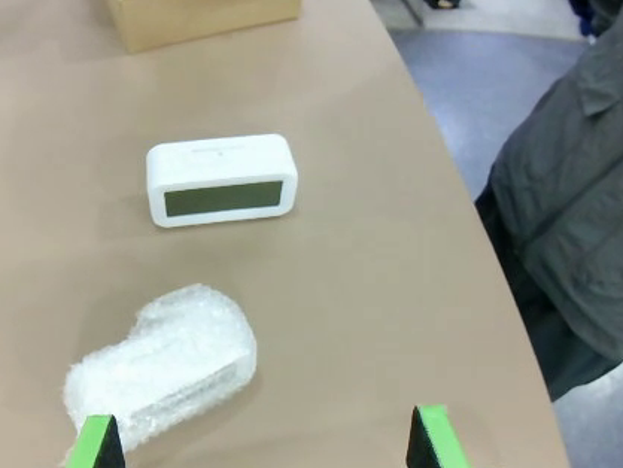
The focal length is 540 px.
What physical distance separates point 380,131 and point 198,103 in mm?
211

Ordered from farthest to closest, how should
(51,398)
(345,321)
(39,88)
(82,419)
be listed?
(39,88), (345,321), (51,398), (82,419)

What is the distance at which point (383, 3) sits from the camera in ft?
7.480

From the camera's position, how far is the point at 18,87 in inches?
23.02

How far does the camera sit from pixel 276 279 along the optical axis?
503 mm

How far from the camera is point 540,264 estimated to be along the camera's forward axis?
0.674 metres

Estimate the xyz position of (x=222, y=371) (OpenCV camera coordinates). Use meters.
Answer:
(-0.063, 0.098, 0.376)

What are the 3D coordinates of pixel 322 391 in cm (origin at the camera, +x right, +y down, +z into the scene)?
(1.1, 13.4, 45.4)

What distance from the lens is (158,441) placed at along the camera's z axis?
0.409 m

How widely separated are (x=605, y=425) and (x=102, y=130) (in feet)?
5.183

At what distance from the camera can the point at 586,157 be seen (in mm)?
585

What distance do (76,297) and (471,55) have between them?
2125 mm

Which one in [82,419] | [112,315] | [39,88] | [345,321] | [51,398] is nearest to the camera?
[82,419]

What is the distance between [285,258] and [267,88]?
0.756ft

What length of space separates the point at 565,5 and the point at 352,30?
2597 millimetres

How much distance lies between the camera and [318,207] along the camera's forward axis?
1.811ft

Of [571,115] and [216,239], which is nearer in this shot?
[216,239]

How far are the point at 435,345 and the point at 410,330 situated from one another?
0.028 m

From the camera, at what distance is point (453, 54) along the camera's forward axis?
217.5 centimetres

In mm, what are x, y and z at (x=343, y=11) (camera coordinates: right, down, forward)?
(51, -322, 742)

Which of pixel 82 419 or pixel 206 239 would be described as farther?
pixel 206 239

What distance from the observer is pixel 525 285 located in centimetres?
73.2
